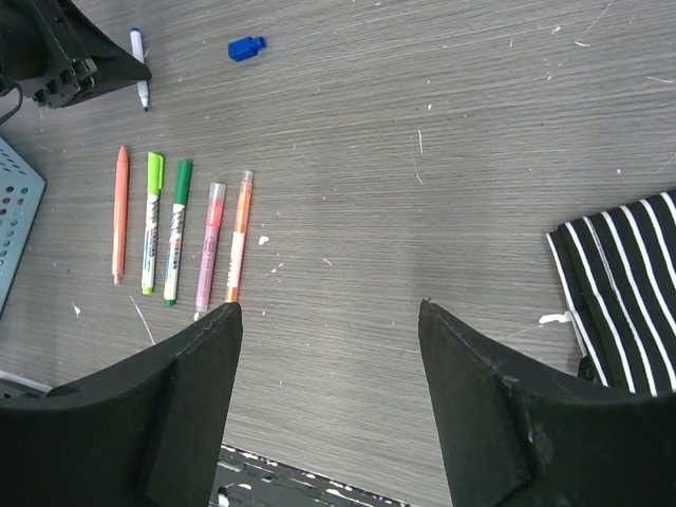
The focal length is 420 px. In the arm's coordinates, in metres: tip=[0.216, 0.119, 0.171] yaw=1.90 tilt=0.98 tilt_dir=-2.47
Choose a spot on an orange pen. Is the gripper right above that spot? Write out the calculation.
Orange pen: at (119, 214)
Going straight down, the gripper lands at: (432, 289)
Offset right in the image ≈ -0.322 m
Offset up in the image ≈ 0.071 m
Image right, in the arm's axes = (cos(yaw), sin(yaw)) = (cos(1.90), sin(1.90)) = (-0.323, 0.946)
Image up, in the arm's axes = (-sin(yaw), cos(yaw)) = (-0.946, -0.323)
Move = offset right · image right + offset up · image up = -0.322 · (-0.323, 0.946) + 0.071 · (-0.946, -0.323) = (0.037, -0.328) m
Goal = tip + move = (0.216, 0.119) + (0.037, -0.328) = (0.253, -0.209) m
Length of the move = √(0.037² + (-0.328)²) = 0.330 m
Lined up (within 0.02 m)? 0.330 ≥ 0.02, so no
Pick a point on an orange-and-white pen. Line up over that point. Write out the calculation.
Orange-and-white pen: at (239, 235)
Going straight down, the gripper lands at: (432, 289)
Offset right in the image ≈ -0.167 m
Offset up in the image ≈ 0.044 m
Image right, in the arm's axes = (cos(yaw), sin(yaw)) = (cos(1.90), sin(1.90)) = (-0.323, 0.946)
Image up, in the arm's axes = (-sin(yaw), cos(yaw)) = (-0.946, -0.323)
Move = offset right · image right + offset up · image up = -0.167 · (-0.323, 0.946) + 0.044 · (-0.946, -0.323) = (0.012, -0.172) m
Goal = tip + move = (0.216, 0.119) + (0.012, -0.172) = (0.228, -0.053) m
Length of the move = √(0.012² + (-0.172)²) = 0.172 m
Already lined up (within 0.02 m)? 0.172 ≥ 0.02, so no
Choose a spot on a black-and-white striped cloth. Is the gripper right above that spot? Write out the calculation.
Black-and-white striped cloth: at (624, 285)
Going straight down, the gripper lands at: (432, 289)
Offset right in the image ≈ 0.110 m
Offset up in the image ≈ 0.005 m
Image right, in the arm's axes = (cos(yaw), sin(yaw)) = (cos(1.90), sin(1.90)) = (-0.323, 0.946)
Image up, in the arm's axes = (-sin(yaw), cos(yaw)) = (-0.946, -0.323)
Move = offset right · image right + offset up · image up = 0.110 · (-0.323, 0.946) + 0.005 · (-0.946, -0.323) = (-0.040, 0.102) m
Goal = tip + move = (0.216, 0.119) + (-0.040, 0.102) = (0.176, 0.221) m
Length of the move = √((-0.040)² + 0.102²) = 0.110 m
Lined up (within 0.02 m)? 0.110 ≥ 0.02, so no
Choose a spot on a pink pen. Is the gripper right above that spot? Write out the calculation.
Pink pen: at (208, 247)
Going straight down, the gripper lands at: (432, 289)
Offset right in the image ≈ -0.199 m
Offset up in the image ≈ 0.034 m
Image right, in the arm's axes = (cos(yaw), sin(yaw)) = (cos(1.90), sin(1.90)) = (-0.323, 0.946)
Image up, in the arm's axes = (-sin(yaw), cos(yaw)) = (-0.946, -0.323)
Move = offset right · image right + offset up · image up = -0.199 · (-0.323, 0.946) + 0.034 · (-0.946, -0.323) = (0.032, -0.199) m
Goal = tip + move = (0.216, 0.119) + (0.032, -0.199) = (0.248, -0.080) m
Length of the move = √(0.032² + (-0.199)²) = 0.202 m
Lined up (within 0.02 m)? 0.202 ≥ 0.02, so no
